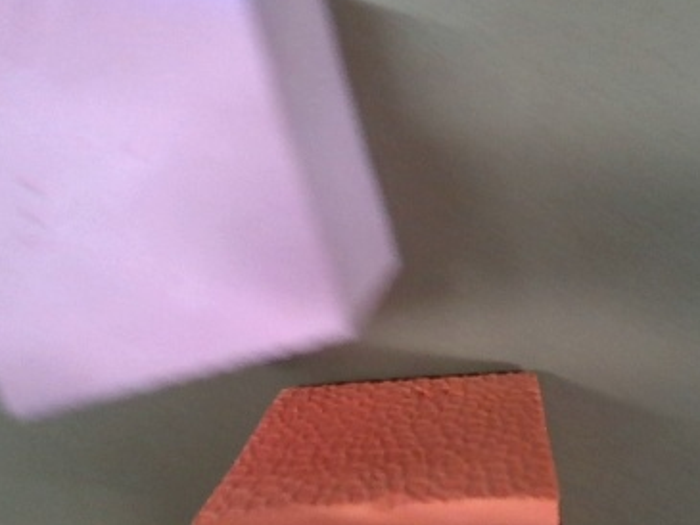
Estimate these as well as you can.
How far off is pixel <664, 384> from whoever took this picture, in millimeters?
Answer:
It's roughly 166 mm from the lens.
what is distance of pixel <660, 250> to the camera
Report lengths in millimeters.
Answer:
Approximately 160 mm.
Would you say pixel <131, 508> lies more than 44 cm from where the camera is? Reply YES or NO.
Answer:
NO
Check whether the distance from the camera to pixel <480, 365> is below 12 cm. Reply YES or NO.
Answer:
NO
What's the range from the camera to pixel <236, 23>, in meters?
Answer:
That's 0.109 m.
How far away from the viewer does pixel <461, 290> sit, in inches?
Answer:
That's 6.7 in.
